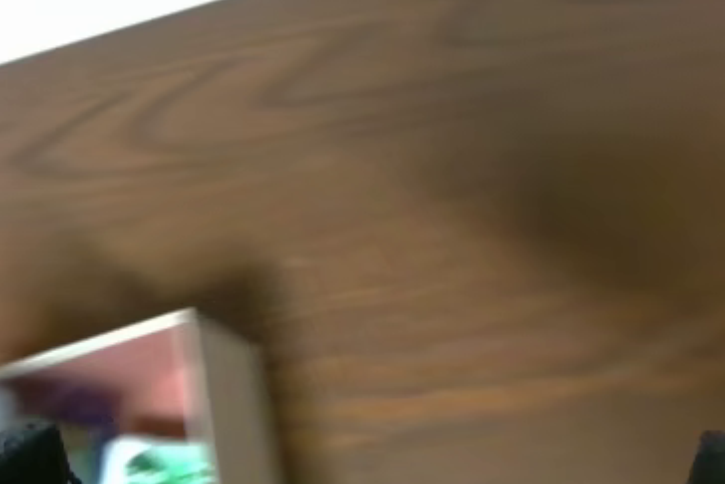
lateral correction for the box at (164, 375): left
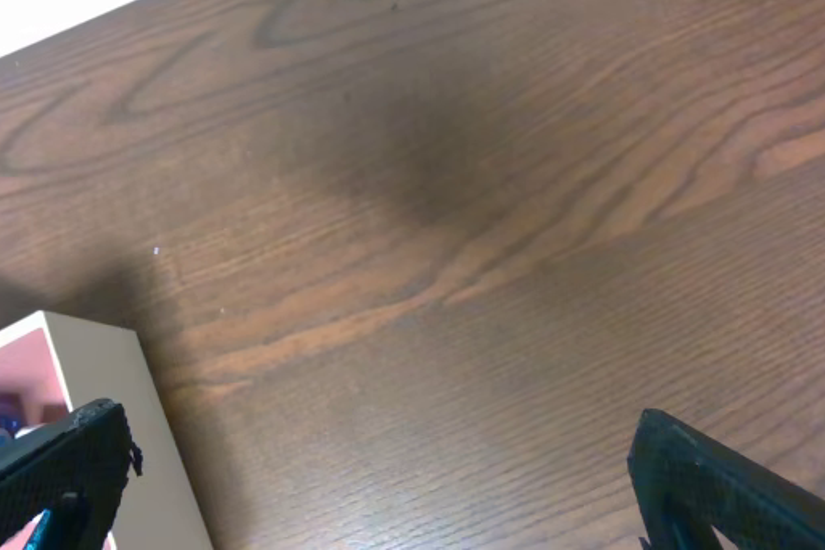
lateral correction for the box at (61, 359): left
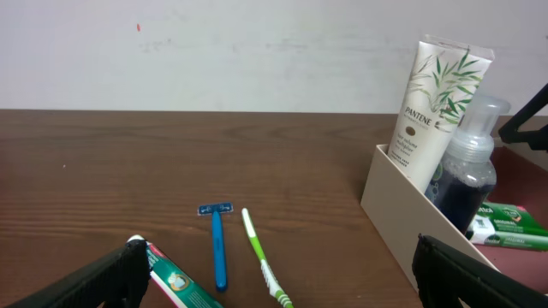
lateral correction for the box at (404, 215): right
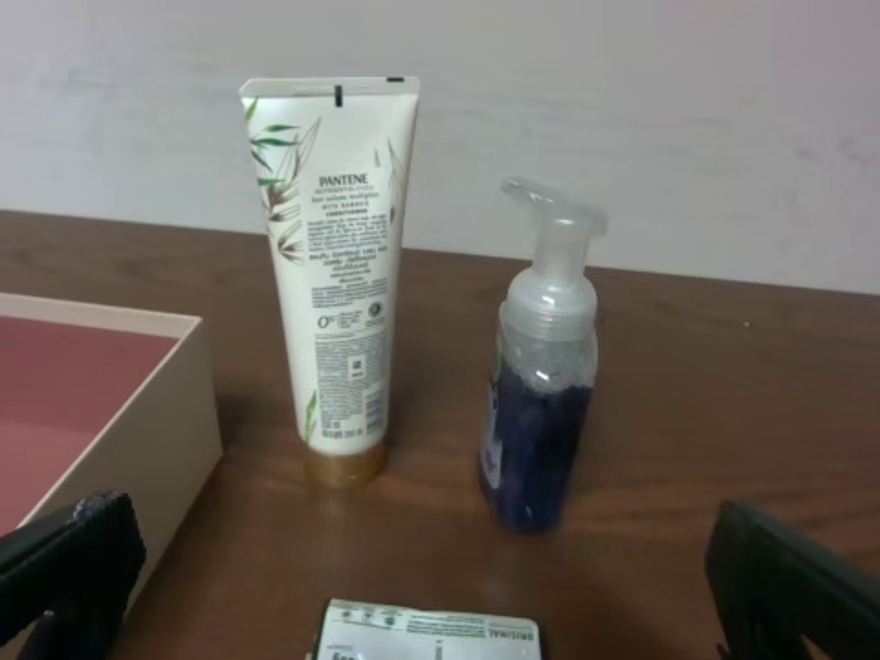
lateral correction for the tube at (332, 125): left
